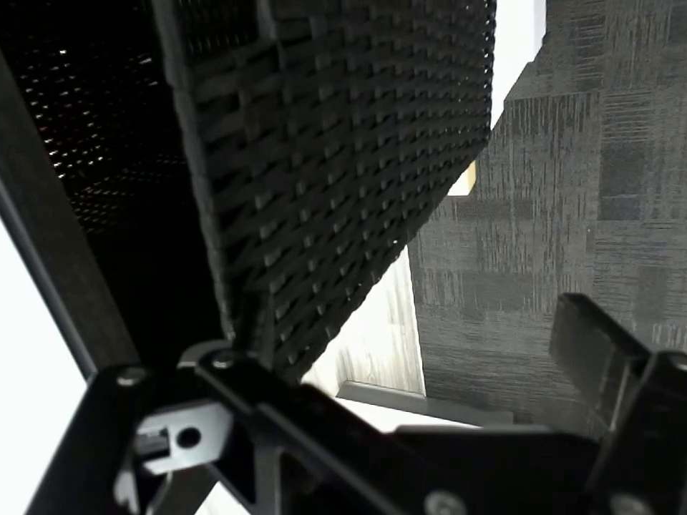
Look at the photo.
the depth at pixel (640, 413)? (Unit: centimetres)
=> 9.5 centimetres, roughly.
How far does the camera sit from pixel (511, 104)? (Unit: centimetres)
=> That's 125.4 centimetres.
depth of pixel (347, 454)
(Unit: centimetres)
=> Somewhere near 8.2 centimetres.
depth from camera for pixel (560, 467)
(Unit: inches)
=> 3.5 inches, roughly.
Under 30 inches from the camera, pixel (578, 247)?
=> No
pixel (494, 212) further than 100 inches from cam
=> No
